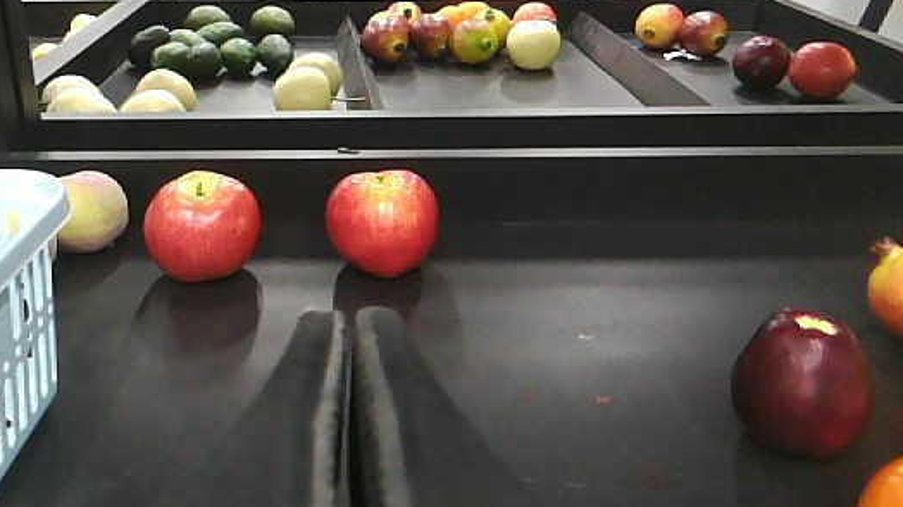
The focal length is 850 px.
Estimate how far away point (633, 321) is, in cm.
66.8
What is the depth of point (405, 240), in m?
0.70
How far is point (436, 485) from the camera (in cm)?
7.3
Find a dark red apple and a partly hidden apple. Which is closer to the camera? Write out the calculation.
Dark red apple: at (802, 376), depth ≈ 49.1 cm
Partly hidden apple: at (824, 66), depth ≈ 113.4 cm
Comparison: 49.1 < 113.4
Answer: dark red apple
